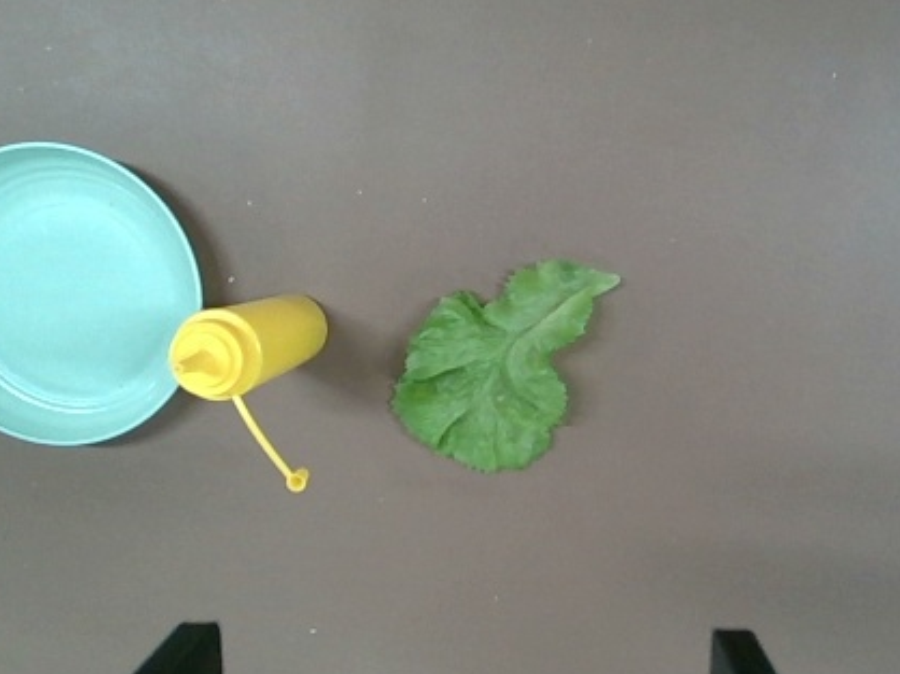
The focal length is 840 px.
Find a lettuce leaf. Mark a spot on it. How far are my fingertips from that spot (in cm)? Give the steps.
Where the fingertips would meet: at (473, 647), depth ≈ 16.4 cm
Lettuce leaf: at (491, 369), depth ≈ 55.4 cm
Ahead = object depth − fingertip depth = 55.4 − 16.4 = 39.0 cm
Right of the fingertips ≈ -1.4 cm
Down from the fingertips ≈ -4.3 cm
Distance = √(ahead² + right² + down²) = √(39.0² + (-1.4)² + (-4.3)²) = 39.3 cm
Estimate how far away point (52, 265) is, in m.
0.556
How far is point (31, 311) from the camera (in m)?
0.561
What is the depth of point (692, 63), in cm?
53.4
